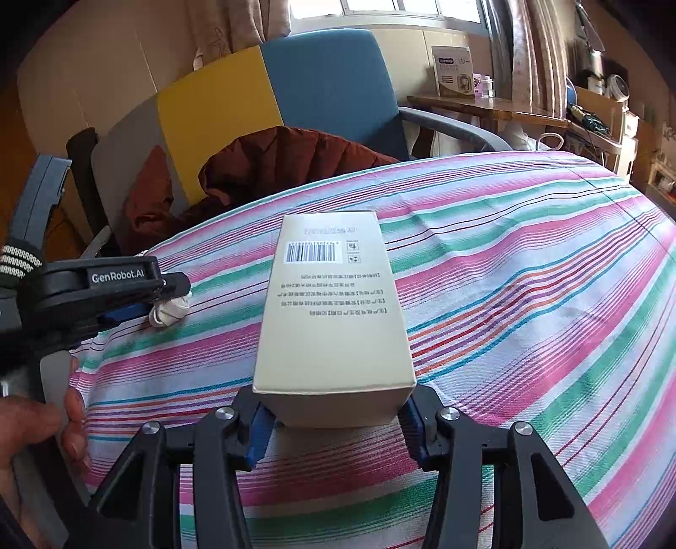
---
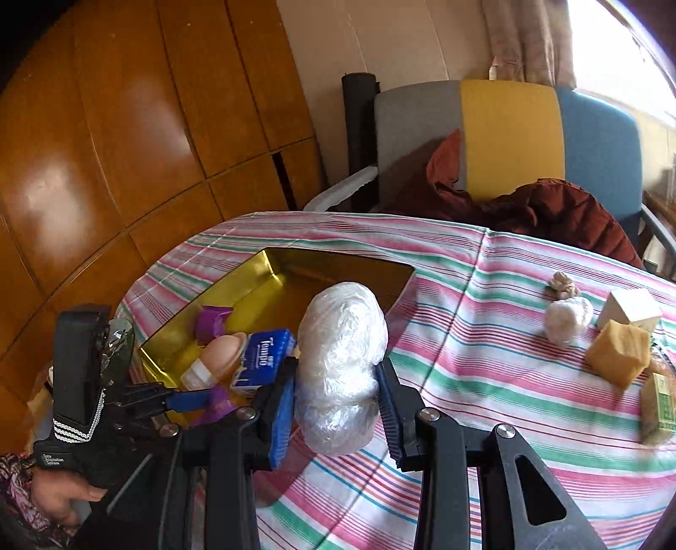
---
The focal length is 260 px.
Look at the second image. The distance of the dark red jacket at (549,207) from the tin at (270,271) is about 61.6cm.
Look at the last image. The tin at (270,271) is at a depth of 44.2cm.
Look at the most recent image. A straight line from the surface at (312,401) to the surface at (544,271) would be 36.8cm long.
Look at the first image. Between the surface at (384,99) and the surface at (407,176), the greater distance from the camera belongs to the surface at (384,99).
